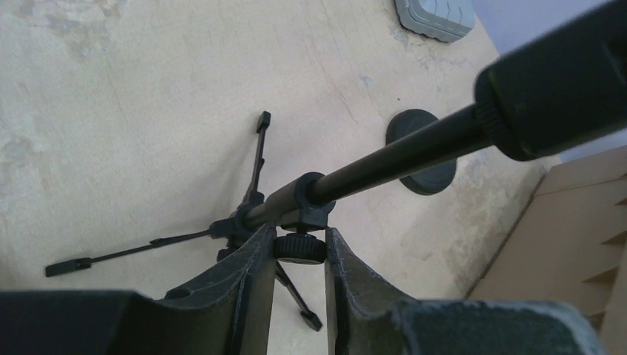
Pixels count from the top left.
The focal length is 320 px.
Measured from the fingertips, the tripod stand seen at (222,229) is 7.5 centimeters away.
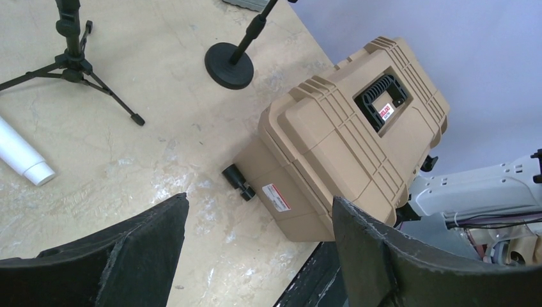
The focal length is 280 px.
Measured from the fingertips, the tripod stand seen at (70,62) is 38.4 centimeters away.
